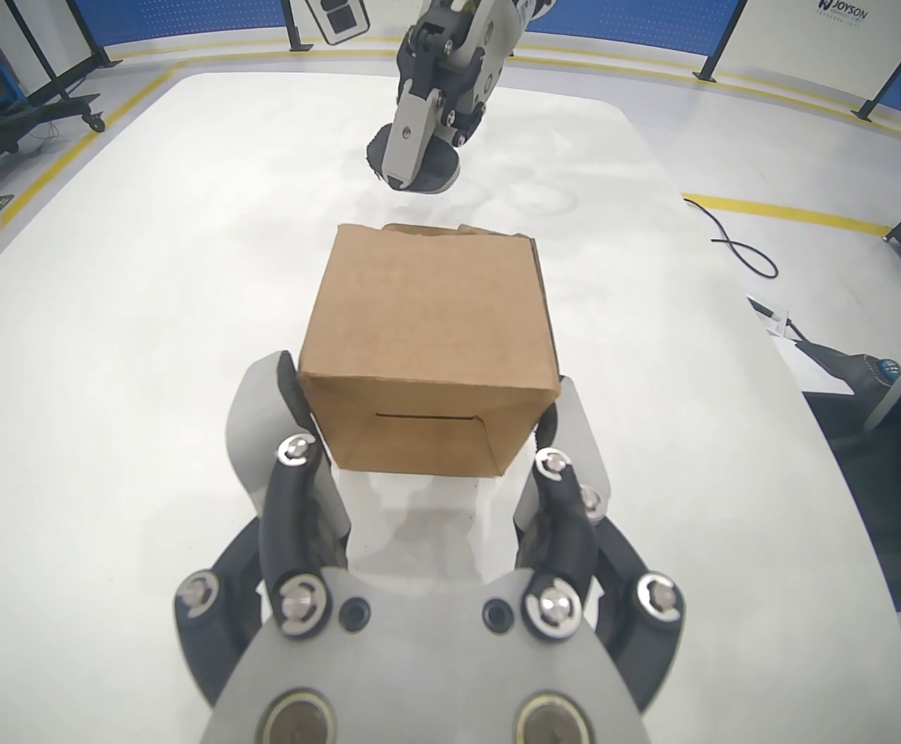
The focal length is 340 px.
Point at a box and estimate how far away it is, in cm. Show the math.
Pixel: (430, 311)
Endpoints: (302, 347), (556, 354)
Apparent size = sqrt((556 - 302)^2 + (354 - 347)^2) = 254 px
Actual size: about 7.7 cm
Depth = focal length * actual size / apparent size = 340 * 7.7 / 254 = 10.3 cm
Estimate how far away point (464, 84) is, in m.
0.182
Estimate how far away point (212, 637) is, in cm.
6.1
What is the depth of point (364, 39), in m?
2.230
